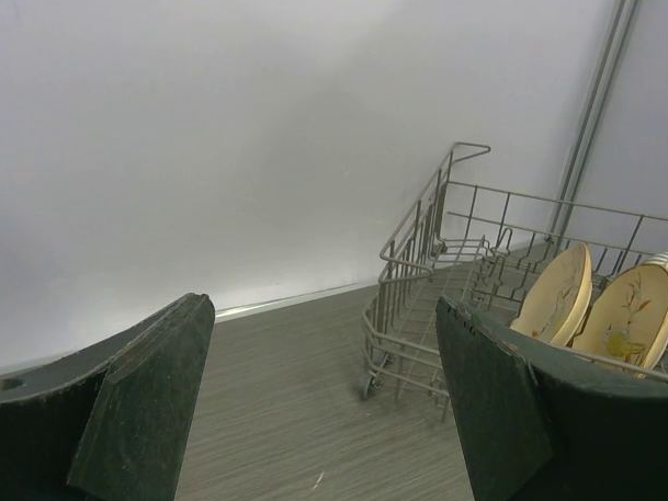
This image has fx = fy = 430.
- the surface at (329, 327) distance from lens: 28.7 in
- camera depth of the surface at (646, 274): 21.1 in
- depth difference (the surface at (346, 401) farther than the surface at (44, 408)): 21.2 in
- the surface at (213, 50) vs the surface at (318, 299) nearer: the surface at (213, 50)
